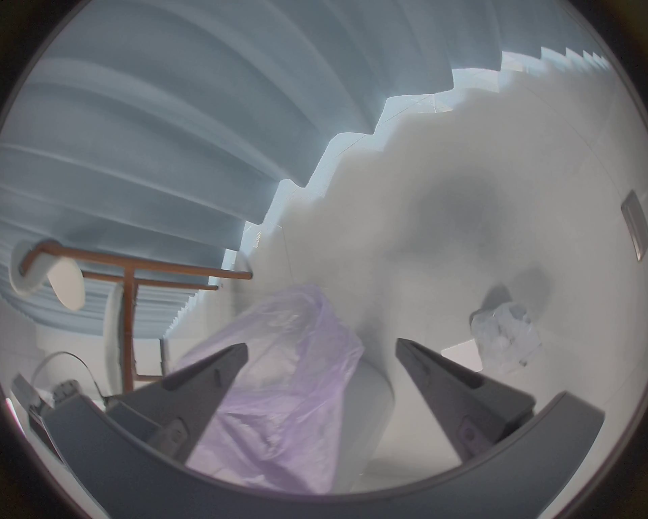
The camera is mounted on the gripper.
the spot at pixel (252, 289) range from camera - 566 millimeters
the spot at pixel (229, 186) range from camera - 399 millimeters
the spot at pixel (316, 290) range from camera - 397 millimeters
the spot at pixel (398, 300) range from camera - 285 millimeters
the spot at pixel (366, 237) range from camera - 336 millimeters
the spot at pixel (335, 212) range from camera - 389 millimeters
